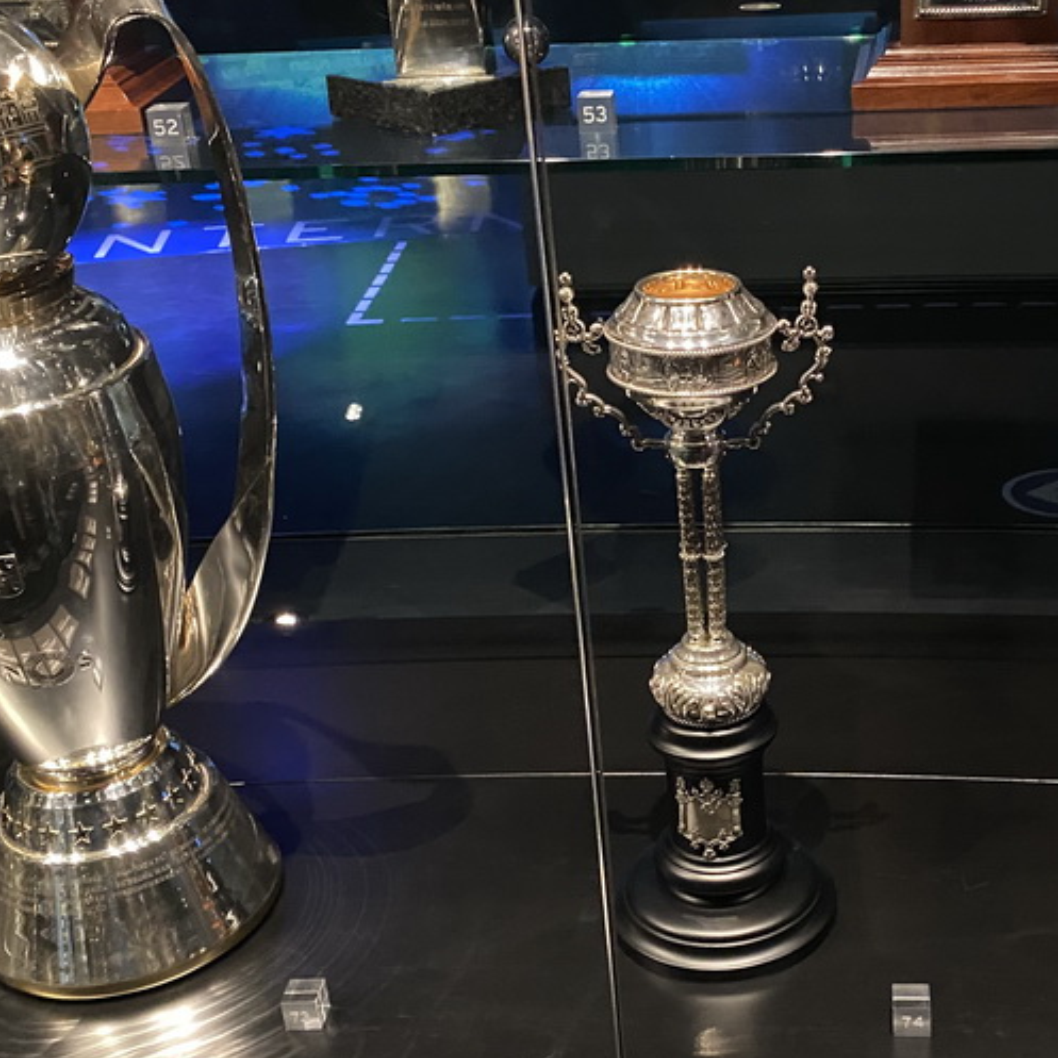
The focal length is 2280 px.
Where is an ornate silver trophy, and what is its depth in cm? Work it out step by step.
Location: (705, 675)
Opposite edges: (686, 269), (724, 969)
Size in pixels = √((724 - 686)² + (969 - 269)²) = 701 px
Actual size ≈ 50.9 cm
Distance from the camera = focal length · actual size / size in pixels = 2280 · 50.9 / 701 = 165.6 cm
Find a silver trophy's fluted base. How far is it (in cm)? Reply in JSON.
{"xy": [122, 878], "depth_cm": 169.8}
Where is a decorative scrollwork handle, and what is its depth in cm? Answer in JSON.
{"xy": [252, 499], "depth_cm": 172.3}
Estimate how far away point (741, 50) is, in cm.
182.8
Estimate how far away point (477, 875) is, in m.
1.839
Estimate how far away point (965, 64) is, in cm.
169.4
